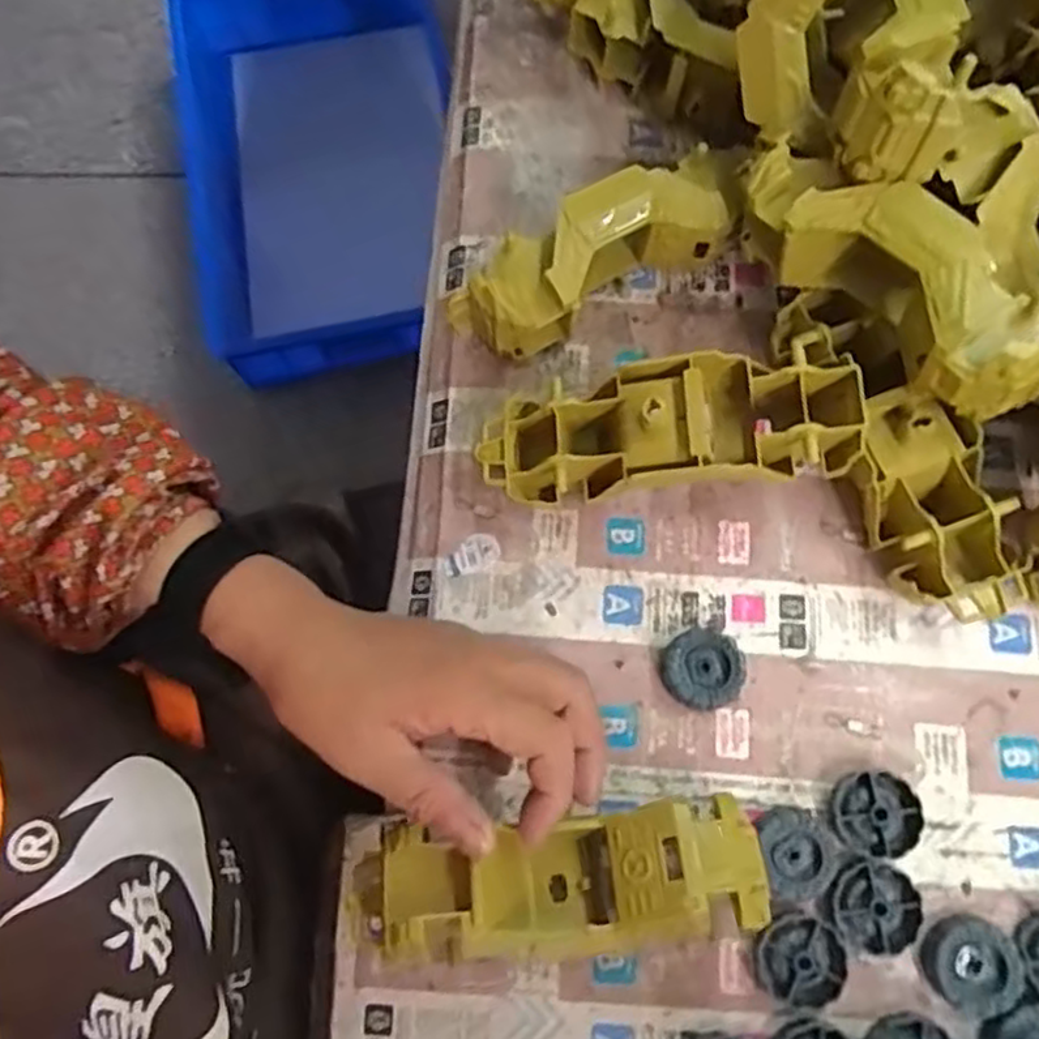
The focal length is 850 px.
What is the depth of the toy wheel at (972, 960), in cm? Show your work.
Edge pixels: (920, 967), (1022, 967)
Actual size ≈ 4.5 cm
Size in the image = 1022 - 920 = 102 px
Depth = focal length · actual size / size in the image = 850 · 4.5 / 102 = 37.5 cm
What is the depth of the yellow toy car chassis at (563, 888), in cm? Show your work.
Edge pixels: (357, 901), (766, 866)
Actual size ≈ 17.7 cm
Size in the image = √((766 - 357)² + (901 - 866)²) = 410 px
Depth = focal length · actual size / size in the image = 850 · 17.7 / 410 = 36.7 cm
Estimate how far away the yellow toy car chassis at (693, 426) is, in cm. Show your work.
Edge pixels: (476, 463), (865, 394)
Actual size ≈ 19.0 cm
Size in the image = √((865 - 476)² + (463 - 394)²) = 395 px
Depth = focal length · actual size / size in the image = 850 · 19.0 / 395 = 40.9 cm
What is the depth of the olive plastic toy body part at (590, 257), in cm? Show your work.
Edge pixels: (449, 321), (741, 158)
Actual size ≈ 17.7 cm
Size in the image = √((741 - 449)² + (321 - 158)²) = 334 px
Depth = focal length · actual size / size in the image = 850 · 17.7 / 334 = 45.0 cm
